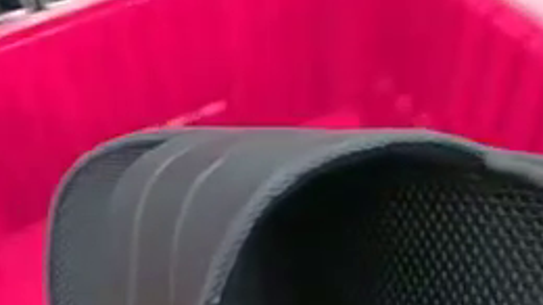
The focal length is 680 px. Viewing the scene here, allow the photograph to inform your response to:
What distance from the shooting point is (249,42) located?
24.80 inches

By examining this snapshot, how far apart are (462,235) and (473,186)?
11 millimetres

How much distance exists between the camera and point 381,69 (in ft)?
2.131

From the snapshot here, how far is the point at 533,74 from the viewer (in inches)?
19.11

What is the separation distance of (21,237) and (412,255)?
527mm

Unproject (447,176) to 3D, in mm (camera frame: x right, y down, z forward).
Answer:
(36, 6, 153)

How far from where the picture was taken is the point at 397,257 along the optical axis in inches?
6.35

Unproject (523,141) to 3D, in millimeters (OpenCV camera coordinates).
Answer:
(168, -6, 515)

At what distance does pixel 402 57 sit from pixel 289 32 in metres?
0.101

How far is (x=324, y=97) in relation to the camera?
0.707 meters

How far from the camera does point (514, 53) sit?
0.493 meters

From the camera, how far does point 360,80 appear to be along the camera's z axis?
0.685 m

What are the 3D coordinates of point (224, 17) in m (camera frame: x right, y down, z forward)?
(-0.043, -0.114, 0.604)

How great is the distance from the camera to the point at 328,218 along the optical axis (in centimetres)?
16.2

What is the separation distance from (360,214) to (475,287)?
0.094ft

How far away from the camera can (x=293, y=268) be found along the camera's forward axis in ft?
0.546
